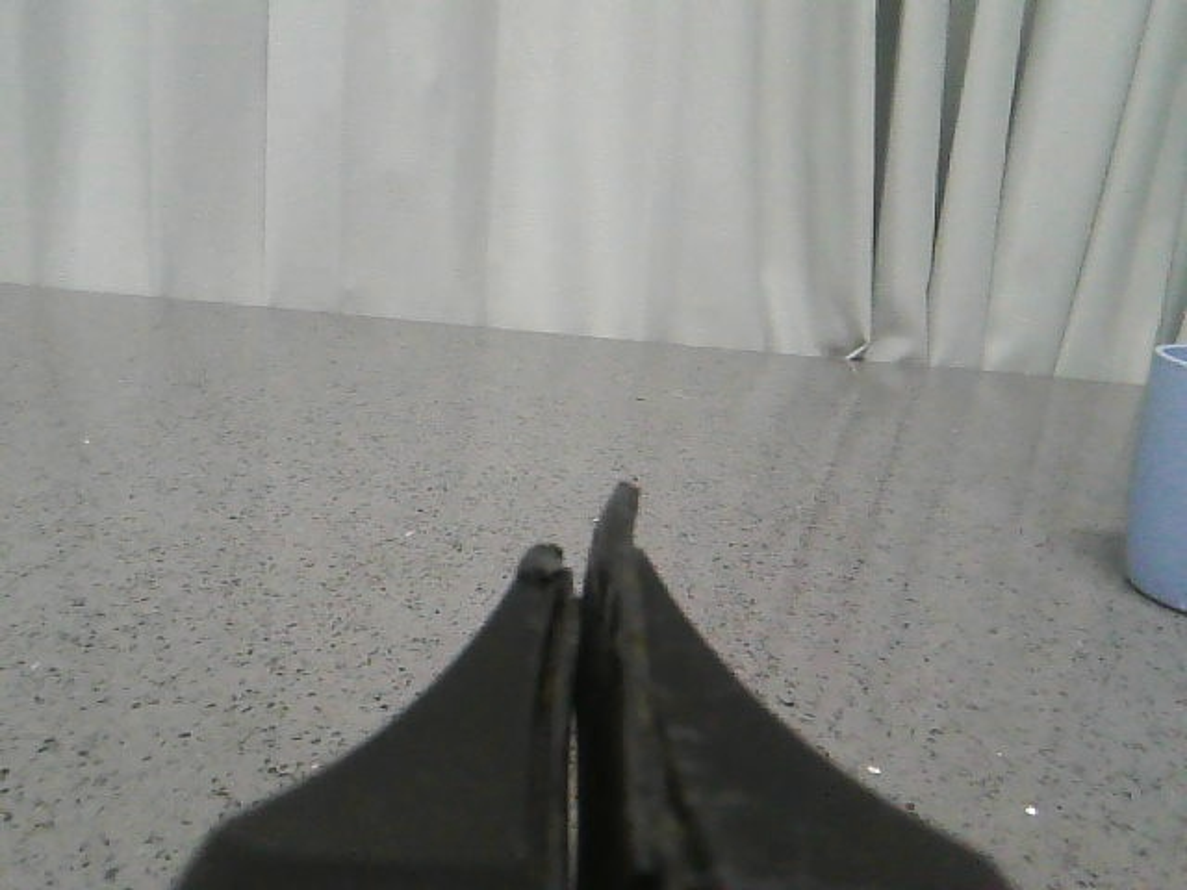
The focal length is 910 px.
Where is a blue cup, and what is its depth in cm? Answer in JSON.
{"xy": [1156, 542], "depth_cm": 39.3}
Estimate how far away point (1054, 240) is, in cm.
79.5
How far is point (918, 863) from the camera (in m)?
0.06
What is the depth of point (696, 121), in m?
0.74
